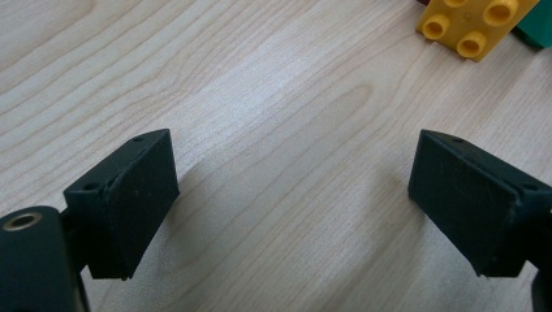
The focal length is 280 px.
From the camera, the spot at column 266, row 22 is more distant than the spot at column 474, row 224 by 0.07 m.
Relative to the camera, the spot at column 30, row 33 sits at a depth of 0.13 m.
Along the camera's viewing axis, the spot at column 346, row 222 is 0.10 m out.
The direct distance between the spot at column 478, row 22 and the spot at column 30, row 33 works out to 0.19 m.
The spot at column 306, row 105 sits 0.11 m from the camera.
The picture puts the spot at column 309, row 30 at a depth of 0.13 m.
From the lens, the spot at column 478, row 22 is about 0.11 m away.
